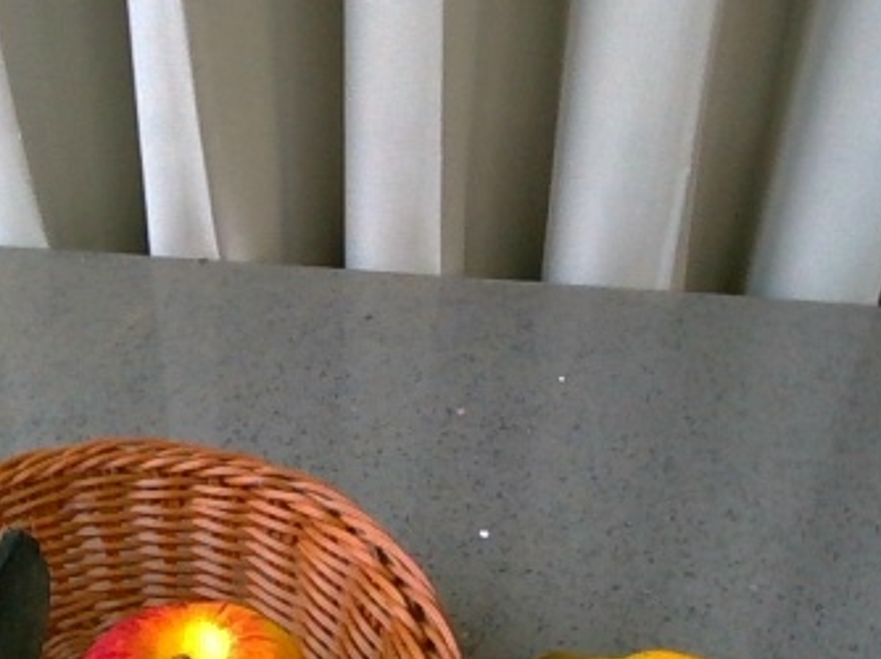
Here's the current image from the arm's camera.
Lateral offset, tool tip to the wicker basket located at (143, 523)? Tell me briefly.

Around 9.5 centimetres left.

Depth estimate for the wicker basket, please. Tell me briefly.

The wicker basket sits about 40.5 centimetres away.

